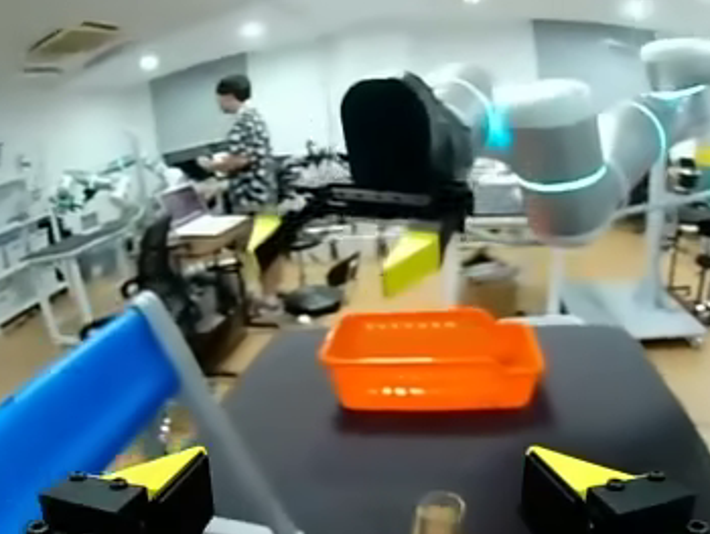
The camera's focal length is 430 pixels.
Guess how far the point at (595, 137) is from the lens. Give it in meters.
About 0.365 m.
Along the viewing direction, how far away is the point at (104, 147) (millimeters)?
About 4986 mm.
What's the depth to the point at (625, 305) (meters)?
About 2.211 m.
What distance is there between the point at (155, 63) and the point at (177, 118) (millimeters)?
About 1166 mm.
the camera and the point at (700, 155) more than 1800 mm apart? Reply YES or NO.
YES.
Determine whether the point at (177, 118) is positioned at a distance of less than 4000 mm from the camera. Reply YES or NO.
NO.
